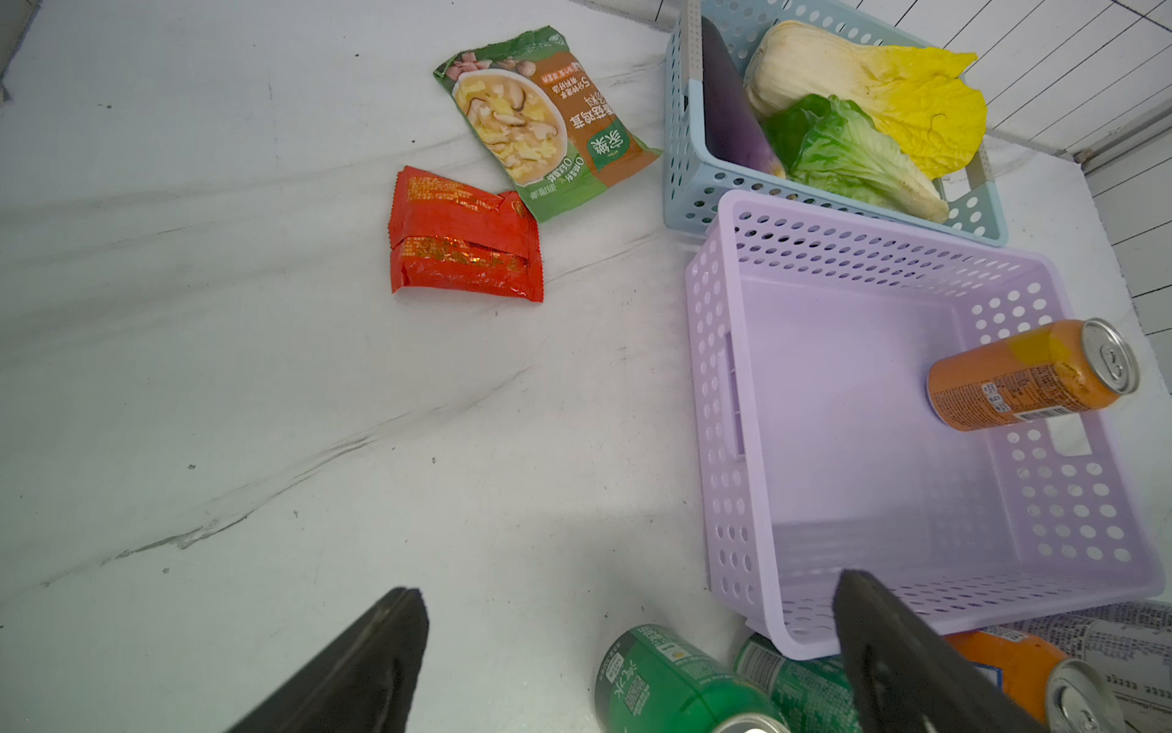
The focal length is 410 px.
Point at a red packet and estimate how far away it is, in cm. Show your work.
Position in the image: (461, 233)
Edge pixels: (389, 228), (538, 239)
Span in the image = sqrt((538 - 389)**2 + (239 - 228)**2) = 149 px
Real span ~ 9.8 cm
Distance from the camera = focal length * real span / span in the image = 410 * 9.8 / 149 = 27.0 cm
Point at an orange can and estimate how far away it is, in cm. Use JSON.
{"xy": [1064, 368], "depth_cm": 28.1}
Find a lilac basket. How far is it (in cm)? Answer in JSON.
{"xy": [998, 530], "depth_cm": 36.6}
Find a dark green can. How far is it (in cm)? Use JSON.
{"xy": [665, 688], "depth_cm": 18.3}
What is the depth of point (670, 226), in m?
0.345
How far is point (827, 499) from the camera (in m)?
0.324
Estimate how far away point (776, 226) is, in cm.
29.5
